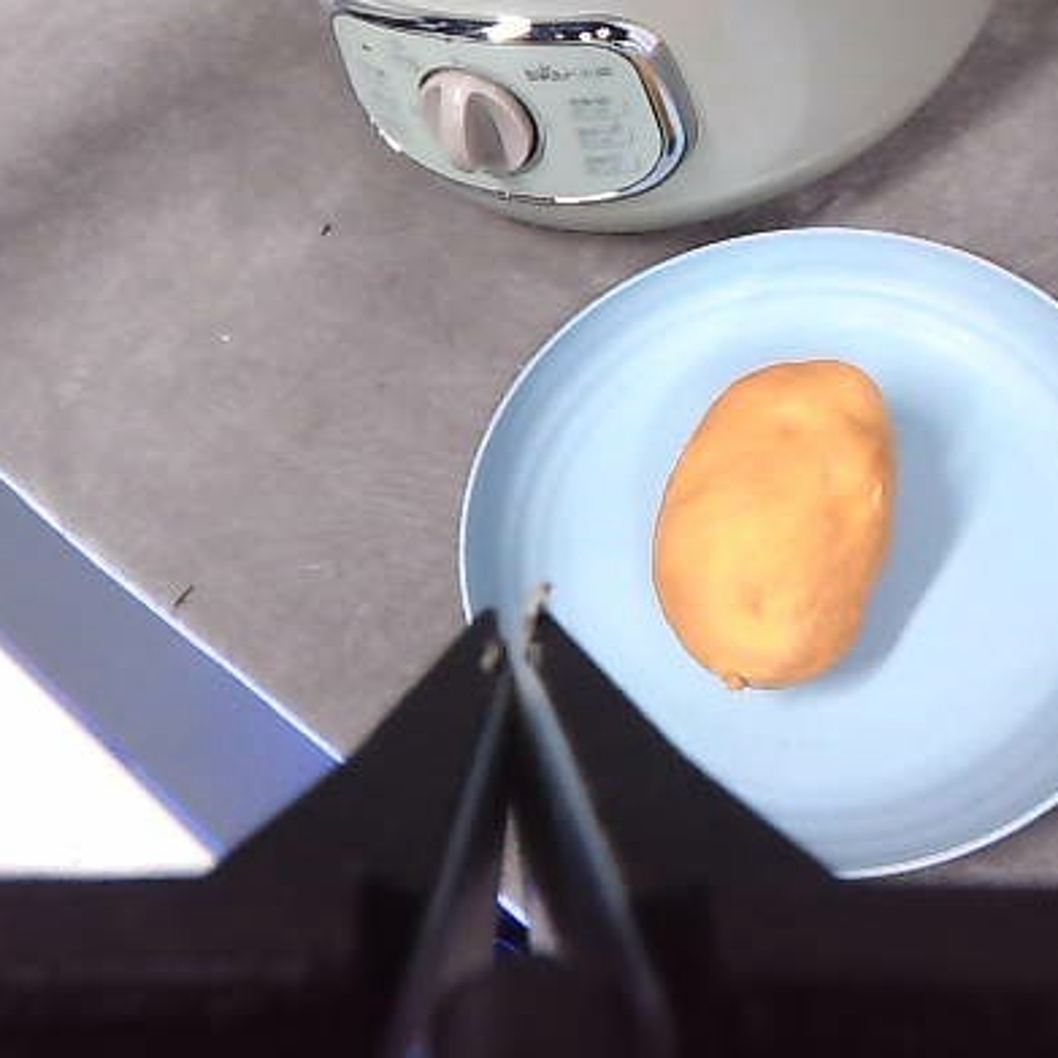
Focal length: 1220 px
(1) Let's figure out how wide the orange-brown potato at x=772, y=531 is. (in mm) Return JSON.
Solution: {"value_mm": 61}
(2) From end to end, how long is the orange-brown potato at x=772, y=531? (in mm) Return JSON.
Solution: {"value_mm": 88}
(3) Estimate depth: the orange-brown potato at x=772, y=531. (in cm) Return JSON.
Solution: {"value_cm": 31.4}
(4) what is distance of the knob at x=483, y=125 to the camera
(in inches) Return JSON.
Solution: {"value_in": 14.7}
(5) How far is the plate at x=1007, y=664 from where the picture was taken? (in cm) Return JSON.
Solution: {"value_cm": 33.3}
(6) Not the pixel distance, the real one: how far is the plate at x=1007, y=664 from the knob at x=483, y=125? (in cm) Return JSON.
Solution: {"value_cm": 21.6}
